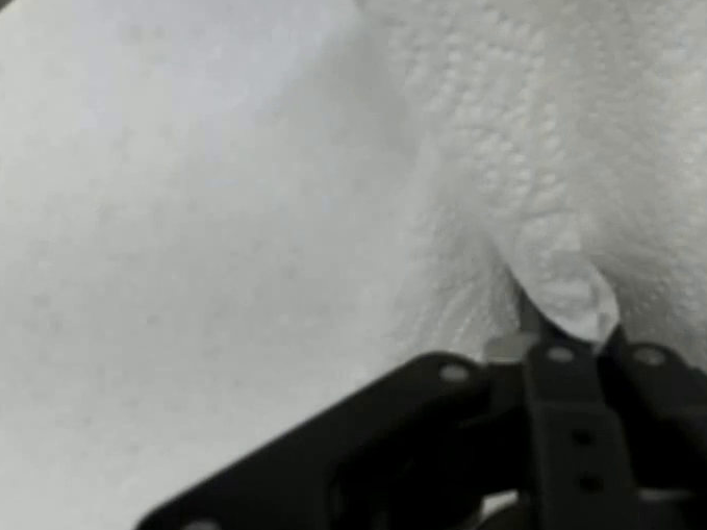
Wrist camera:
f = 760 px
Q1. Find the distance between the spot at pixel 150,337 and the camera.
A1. 203 millimetres

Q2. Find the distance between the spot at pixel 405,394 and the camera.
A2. 114 millimetres

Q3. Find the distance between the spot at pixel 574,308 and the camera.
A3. 143 millimetres

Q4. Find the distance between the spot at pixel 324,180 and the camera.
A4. 175 millimetres

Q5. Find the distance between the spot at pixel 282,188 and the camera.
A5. 178 millimetres

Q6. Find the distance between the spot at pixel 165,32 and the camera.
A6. 171 millimetres

